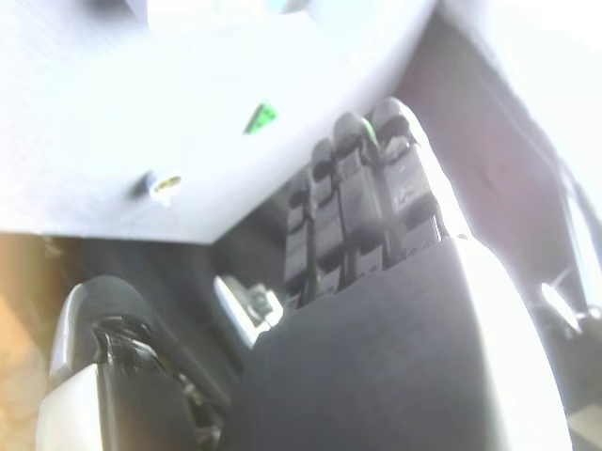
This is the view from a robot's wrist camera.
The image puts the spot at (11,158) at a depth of twenty-one centimetres.
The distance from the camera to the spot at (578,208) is fifty-eight centimetres.
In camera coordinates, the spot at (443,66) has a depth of sixty-seven centimetres.
